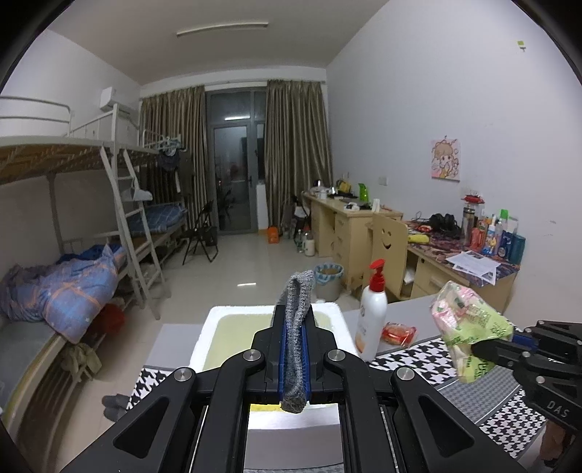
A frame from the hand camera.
Q1. For this image, determine the depth of the pack at [469, 328]. Report lengths in cm.
A1. 11.8 centimeters

Q2. Estimate the camera's range to the white foam box at [215, 324]. Report lengths in cm.
A2. 25.8 centimeters

Q3. Depth estimate for the spot at pixel [311, 112], please. Report lengths in cm.
A3. 329.4 centimeters

Q4. Which is farther out, the grey sock at [297, 320] or the spot at pixel [117, 281]?
A4. the spot at pixel [117, 281]

